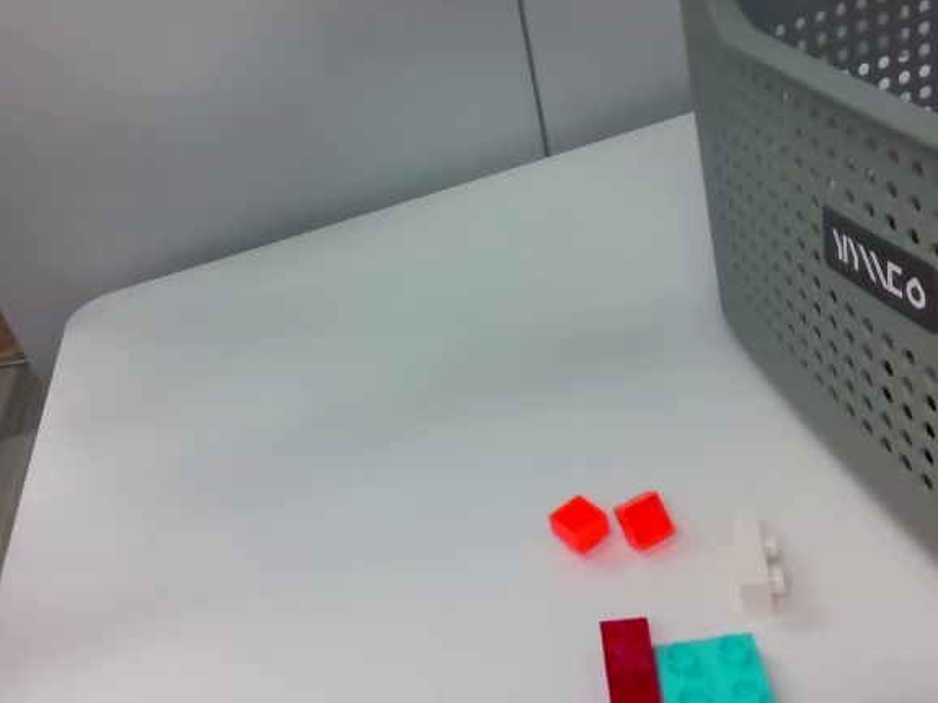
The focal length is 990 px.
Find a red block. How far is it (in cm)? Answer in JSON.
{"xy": [581, 522], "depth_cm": 37.4}
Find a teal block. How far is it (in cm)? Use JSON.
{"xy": [718, 669], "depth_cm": 30.5}
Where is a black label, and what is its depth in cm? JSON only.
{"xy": [893, 274], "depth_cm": 29.0}
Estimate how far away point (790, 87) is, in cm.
30.9
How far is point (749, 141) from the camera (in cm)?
35.7
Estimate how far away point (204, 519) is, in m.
0.445
